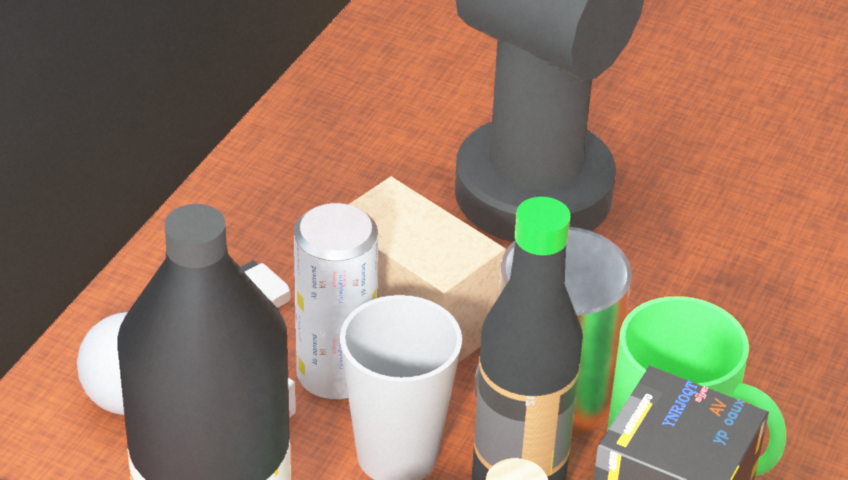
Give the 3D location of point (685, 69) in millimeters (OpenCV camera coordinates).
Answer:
(212, -138, 1581)

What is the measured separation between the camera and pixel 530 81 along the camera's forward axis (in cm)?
134.6

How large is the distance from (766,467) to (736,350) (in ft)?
0.245

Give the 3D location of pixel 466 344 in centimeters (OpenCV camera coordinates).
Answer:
(2.9, 7.1, 132.0)

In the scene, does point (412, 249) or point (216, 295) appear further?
point (412, 249)

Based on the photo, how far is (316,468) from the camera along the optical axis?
1.251 metres

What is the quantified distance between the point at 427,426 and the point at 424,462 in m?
0.039

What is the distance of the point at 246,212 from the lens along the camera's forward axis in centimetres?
143.4

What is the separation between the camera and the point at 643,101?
1548 mm

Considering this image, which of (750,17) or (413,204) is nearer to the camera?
(413,204)

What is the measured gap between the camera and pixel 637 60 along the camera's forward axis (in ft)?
5.210

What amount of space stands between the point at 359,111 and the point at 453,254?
272 millimetres

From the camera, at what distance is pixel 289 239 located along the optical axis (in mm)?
1413

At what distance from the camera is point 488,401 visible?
1166 mm

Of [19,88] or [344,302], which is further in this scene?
[19,88]

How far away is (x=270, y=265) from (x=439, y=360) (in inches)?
8.32

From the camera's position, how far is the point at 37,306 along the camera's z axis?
1799 mm
